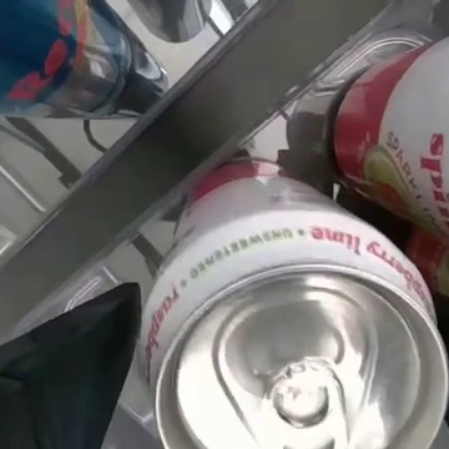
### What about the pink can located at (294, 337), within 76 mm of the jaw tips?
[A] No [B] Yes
B

